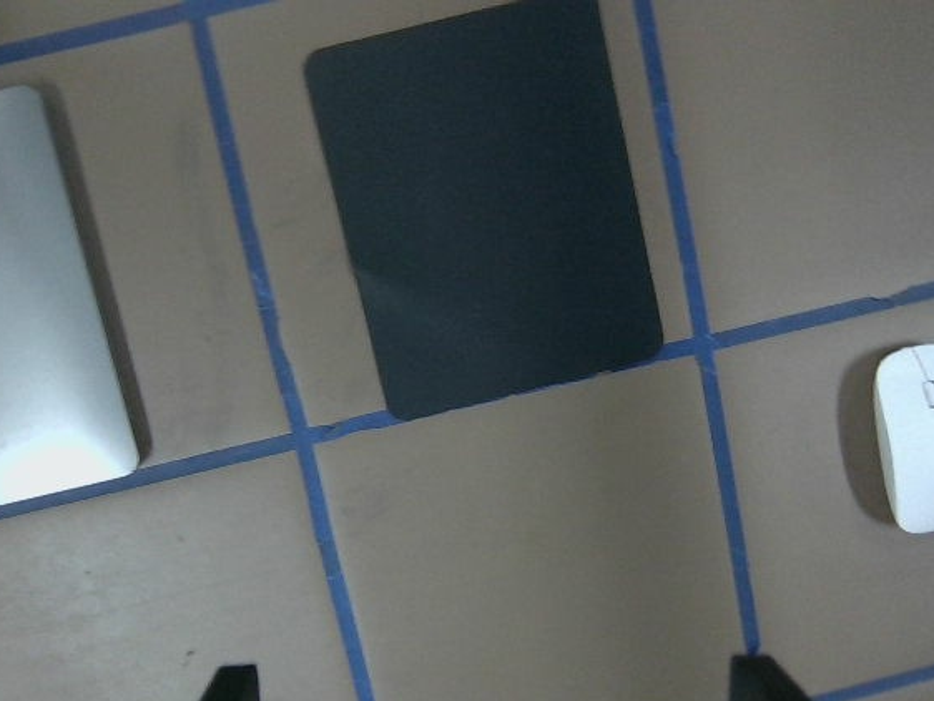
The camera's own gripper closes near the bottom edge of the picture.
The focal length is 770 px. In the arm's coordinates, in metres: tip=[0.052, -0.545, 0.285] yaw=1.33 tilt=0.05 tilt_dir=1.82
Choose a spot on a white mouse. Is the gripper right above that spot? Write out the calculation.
White mouse: at (918, 377)
Going straight down, the gripper lands at: (435, 463)
Error right in the picture ≈ 0.286 m
Error up in the picture ≈ 0.046 m
Picture right, in the arm's axes = (cos(yaw), sin(yaw)) = (cos(1.33), sin(1.33)) = (0.238, 0.971)
Picture up, in the arm's axes = (-sin(yaw), cos(yaw)) = (-0.971, 0.238)
Move = error right × picture right + error up × picture up = 0.286 × (0.238, 0.971) + 0.046 × (-0.971, 0.238) = (0.023, 0.289) m
Target = tip + move = (0.052, -0.545) + (0.023, 0.289) = (0.075, -0.256) m
Distance to move = √(0.023² + 0.289²) = 0.290 m
Lined up (within 0.02 m)? 0.290 ≥ 0.02, so no
